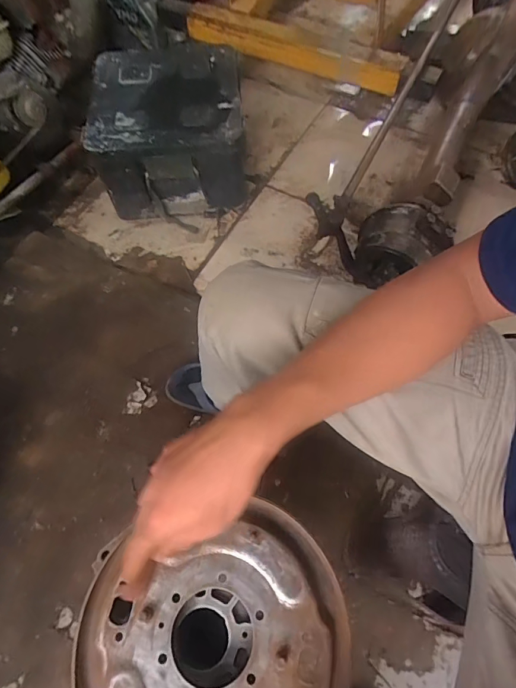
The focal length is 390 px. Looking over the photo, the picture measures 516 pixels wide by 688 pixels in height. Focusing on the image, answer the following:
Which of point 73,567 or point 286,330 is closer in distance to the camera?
point 286,330

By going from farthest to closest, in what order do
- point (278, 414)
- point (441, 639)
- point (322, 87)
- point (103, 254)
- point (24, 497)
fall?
point (322, 87)
point (103, 254)
point (24, 497)
point (441, 639)
point (278, 414)

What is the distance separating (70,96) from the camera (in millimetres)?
1121

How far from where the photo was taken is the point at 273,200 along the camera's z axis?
1.105 metres

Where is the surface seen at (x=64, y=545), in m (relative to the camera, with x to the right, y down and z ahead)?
(-0.359, 0.374, 0.728)

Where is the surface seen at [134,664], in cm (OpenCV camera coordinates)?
(-13.5, 35.1, 42.9)

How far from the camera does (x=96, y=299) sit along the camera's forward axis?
945 mm

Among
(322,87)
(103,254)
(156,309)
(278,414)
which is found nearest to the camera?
(278,414)

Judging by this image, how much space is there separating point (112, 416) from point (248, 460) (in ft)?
2.096

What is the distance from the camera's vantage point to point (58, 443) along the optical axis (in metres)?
0.815

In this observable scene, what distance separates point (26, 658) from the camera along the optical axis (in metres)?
0.666

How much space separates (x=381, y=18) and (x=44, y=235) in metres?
1.072

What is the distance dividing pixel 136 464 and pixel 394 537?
0.505 m

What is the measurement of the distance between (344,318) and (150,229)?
84.7cm

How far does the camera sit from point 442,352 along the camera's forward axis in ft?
1.071

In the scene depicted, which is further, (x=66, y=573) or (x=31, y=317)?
(x=31, y=317)

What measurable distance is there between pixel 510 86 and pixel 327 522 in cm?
114.5

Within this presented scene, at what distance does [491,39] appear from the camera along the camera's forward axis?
91.2 centimetres

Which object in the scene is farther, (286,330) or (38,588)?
(38,588)

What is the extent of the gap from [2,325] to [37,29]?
668mm

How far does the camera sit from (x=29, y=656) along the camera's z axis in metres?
0.667

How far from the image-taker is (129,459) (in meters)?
0.799

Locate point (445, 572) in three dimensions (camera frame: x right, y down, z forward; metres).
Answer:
(0.211, 0.257, 0.441)
